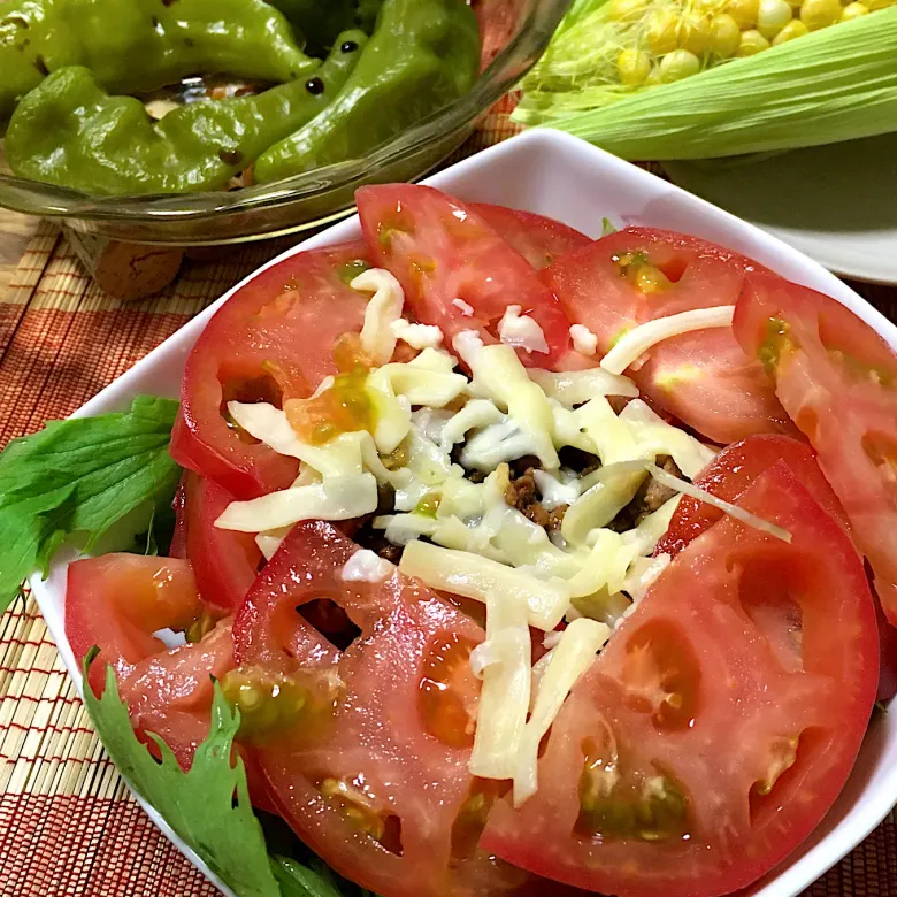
camera to the red tomato slice near [710, 717] distance pls
Measure in metres. 0.215
Where along the depth axis is the shredded cheese near [661, 332], counting from the camera, in metres? 0.250
Please report the distance between the lens and the melted cheese strand near [503, 687]. Measure in metres. 0.215
how much further back is the spot at pixel [615, 46] compared to the spot at pixel [674, 338]
Measure in metres. 0.138
